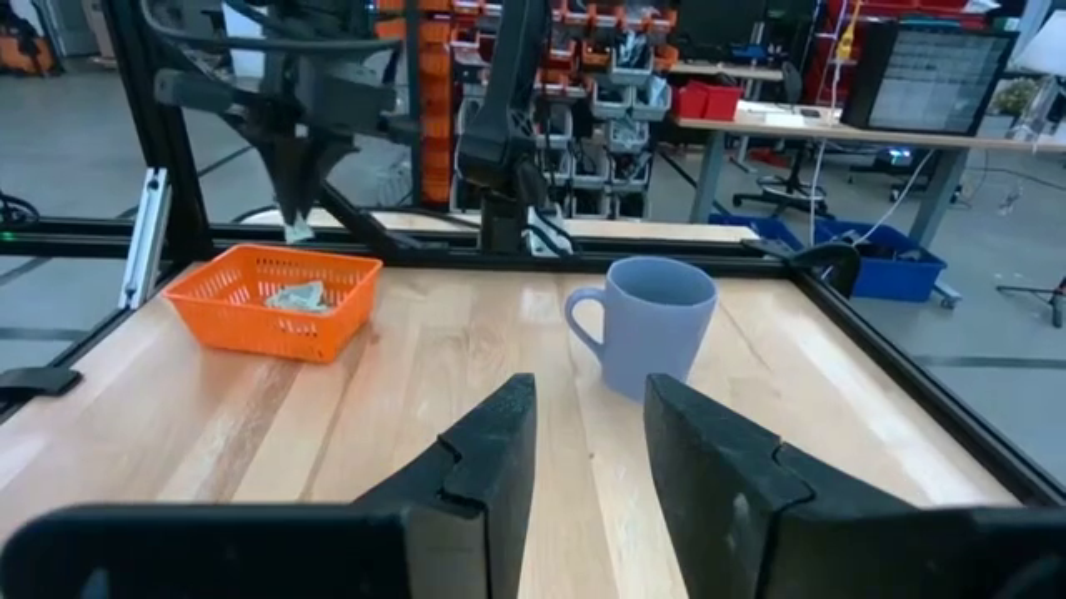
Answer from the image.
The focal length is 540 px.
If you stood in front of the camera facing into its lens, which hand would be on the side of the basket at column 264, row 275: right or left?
Right.

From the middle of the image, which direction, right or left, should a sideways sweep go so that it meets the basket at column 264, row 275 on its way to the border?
Left.

